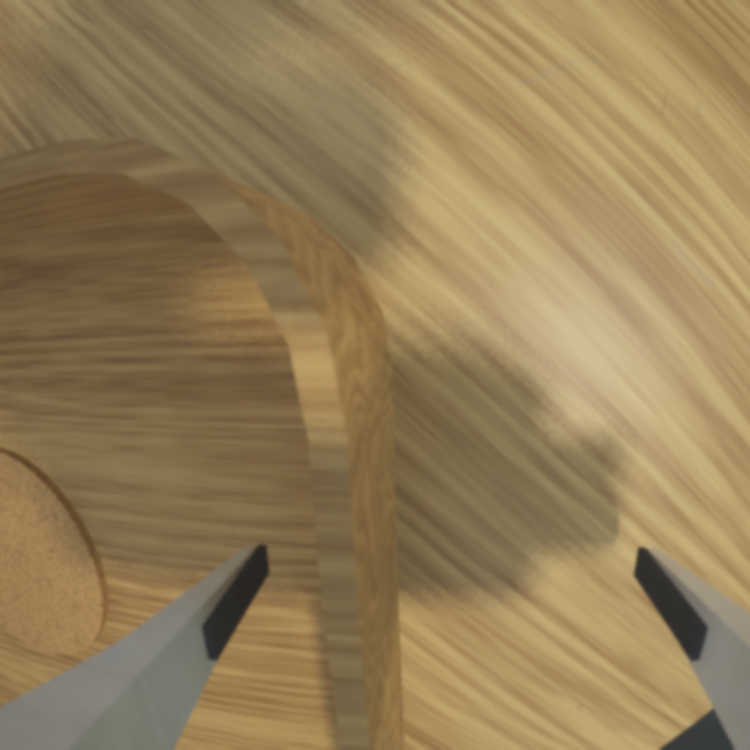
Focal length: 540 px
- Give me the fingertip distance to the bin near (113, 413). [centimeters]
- 11.0 cm
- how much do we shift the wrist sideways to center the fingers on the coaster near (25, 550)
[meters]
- Left by 0.154 m
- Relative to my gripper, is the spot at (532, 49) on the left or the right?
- Right
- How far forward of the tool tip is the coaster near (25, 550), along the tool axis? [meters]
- 0.016 m
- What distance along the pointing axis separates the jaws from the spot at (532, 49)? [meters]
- 0.015 m
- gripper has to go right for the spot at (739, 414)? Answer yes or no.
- Yes
